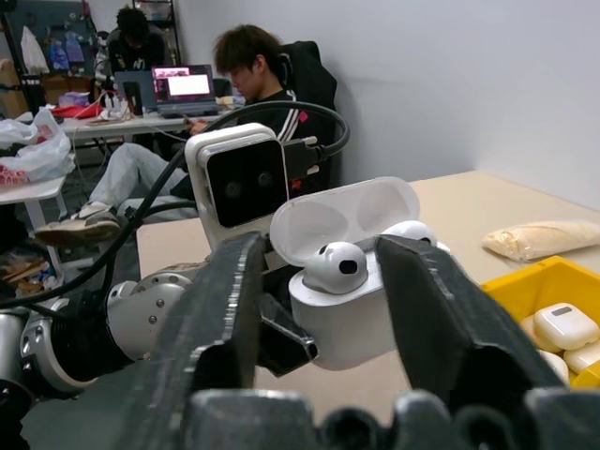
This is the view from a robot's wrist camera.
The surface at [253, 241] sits 9 centimeters from the camera.
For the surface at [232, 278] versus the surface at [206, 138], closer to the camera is the surface at [232, 278].
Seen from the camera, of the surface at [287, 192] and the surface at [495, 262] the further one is the surface at [495, 262].
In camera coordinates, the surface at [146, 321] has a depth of 24 centimeters.
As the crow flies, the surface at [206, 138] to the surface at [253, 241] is 11 centimeters.
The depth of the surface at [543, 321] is 35 centimeters.
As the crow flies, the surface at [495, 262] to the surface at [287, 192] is 43 centimeters.
